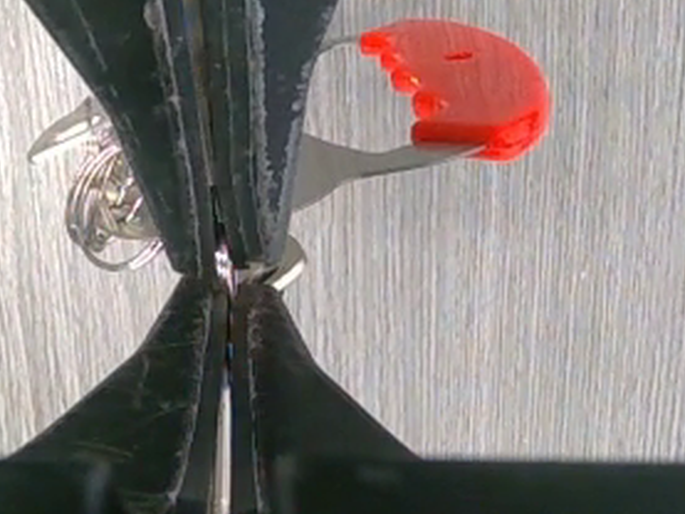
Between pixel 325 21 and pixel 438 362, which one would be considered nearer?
pixel 325 21

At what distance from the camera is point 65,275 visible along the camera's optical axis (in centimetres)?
33.9

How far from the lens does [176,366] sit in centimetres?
10.4

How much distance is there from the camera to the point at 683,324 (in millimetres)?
370

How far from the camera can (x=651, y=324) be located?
368 millimetres

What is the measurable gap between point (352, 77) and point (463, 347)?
0.11 m

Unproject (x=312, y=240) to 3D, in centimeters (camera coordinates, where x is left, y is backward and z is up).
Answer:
(1.1, -34.3, 0.6)

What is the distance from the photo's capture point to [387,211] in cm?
34.2

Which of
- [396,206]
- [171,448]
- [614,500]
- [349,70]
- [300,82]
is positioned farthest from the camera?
[396,206]

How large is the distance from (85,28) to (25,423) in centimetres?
30.1

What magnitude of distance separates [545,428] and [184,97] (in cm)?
30.6

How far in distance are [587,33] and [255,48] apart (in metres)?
0.25

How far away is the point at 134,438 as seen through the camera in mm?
85

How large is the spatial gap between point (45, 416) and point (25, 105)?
120 mm

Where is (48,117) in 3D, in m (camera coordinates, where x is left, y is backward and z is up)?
(0.100, -0.317, 0.047)

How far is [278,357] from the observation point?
108mm

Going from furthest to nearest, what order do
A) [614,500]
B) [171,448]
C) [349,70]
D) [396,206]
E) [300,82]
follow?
1. [396,206]
2. [349,70]
3. [300,82]
4. [171,448]
5. [614,500]

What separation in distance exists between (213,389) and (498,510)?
0.07m

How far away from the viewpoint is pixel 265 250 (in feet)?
0.43

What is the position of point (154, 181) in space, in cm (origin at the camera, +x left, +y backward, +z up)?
(2.2, -11.3, 0.9)

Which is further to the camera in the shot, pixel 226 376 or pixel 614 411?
pixel 614 411

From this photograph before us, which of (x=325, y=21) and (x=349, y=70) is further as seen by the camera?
(x=349, y=70)

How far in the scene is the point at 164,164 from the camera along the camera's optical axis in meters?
0.11
